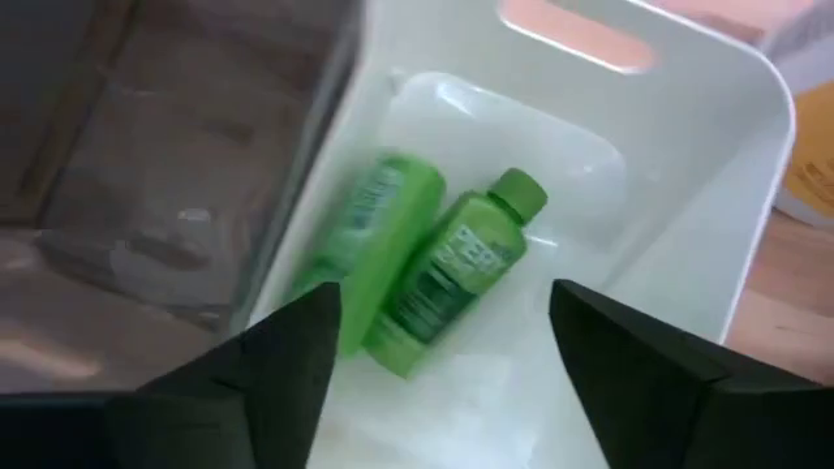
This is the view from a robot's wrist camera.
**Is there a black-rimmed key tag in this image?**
no

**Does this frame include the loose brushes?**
no

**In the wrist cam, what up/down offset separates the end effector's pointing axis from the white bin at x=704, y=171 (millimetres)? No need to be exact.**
up by 22 mm

